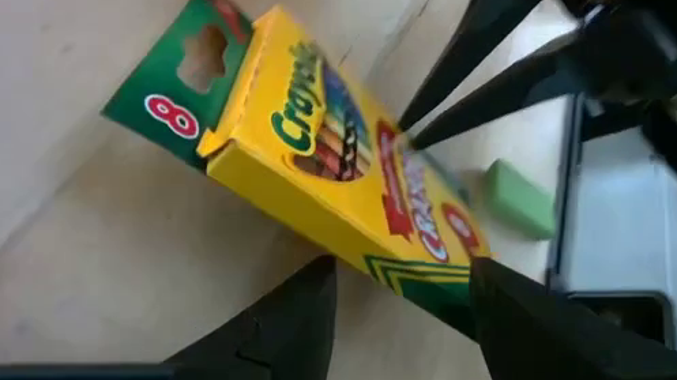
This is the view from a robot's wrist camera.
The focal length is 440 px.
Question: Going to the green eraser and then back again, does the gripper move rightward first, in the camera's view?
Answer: yes

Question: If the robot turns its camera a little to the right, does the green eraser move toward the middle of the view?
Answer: yes

